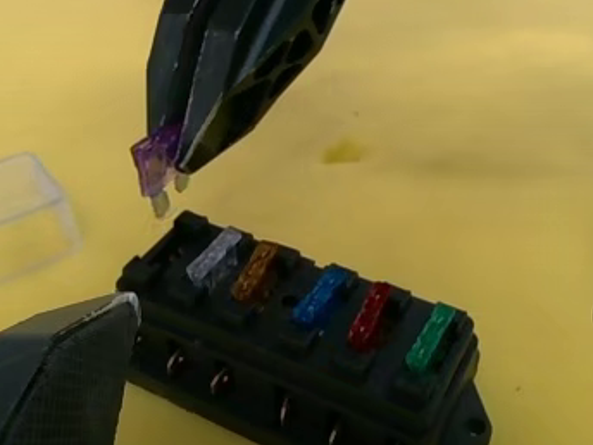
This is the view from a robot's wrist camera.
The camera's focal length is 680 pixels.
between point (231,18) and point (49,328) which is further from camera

point (231,18)

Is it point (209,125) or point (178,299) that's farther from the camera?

point (178,299)

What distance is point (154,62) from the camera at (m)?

0.145 metres

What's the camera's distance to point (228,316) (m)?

0.161 metres

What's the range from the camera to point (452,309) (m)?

0.157 metres

